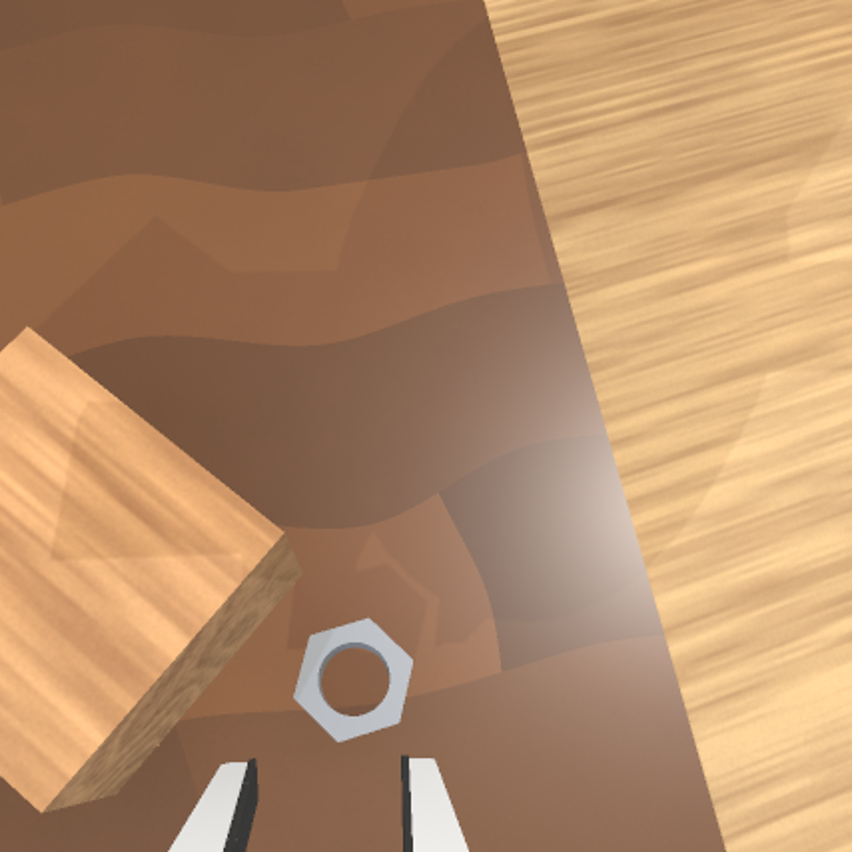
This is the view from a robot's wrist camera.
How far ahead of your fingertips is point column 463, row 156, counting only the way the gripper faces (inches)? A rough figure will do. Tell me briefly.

Looks like 4 inches.

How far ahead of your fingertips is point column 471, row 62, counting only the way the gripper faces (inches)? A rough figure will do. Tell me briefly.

Looks like 4 inches.

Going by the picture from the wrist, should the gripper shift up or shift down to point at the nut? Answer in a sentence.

That's a move up.

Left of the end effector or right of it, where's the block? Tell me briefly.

The block? left.

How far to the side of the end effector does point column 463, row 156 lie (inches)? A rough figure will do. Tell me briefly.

Roughly 1 inch right.

